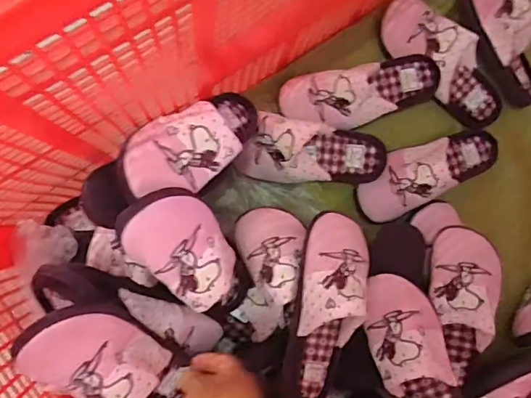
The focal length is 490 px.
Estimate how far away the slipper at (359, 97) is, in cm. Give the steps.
Edge pixels: (279, 110), (439, 82)
Real size across the line of sight ≈ 24.0 cm
Apparent size = sqrt((439 - 279)^2 + (110 - 82)^2) = 162 px
Distance from the camera = focal length * real size / apparent size = 490 * 24.0 / 162 = 72.6 cm
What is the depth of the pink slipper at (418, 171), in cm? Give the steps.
Edge pixels: (358, 206), (493, 136)
Real size across the line of sight ≈ 23.4 cm
Apparent size = sqrt((493 - 358)^2 + (206 - 136)^2) = 152 px
Distance from the camera = focal length * real size / apparent size = 490 * 23.4 / 152 = 75.4 cm
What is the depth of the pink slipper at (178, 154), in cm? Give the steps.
Edge pixels: (119, 178), (257, 122)
Real size across the line of sight ≈ 18.5 cm
Apparent size = sqrt((257 - 119)^2 + (178 - 122)^2) = 149 px
Distance from the camera = focal length * real size / apparent size = 490 * 18.5 / 149 = 60.8 cm
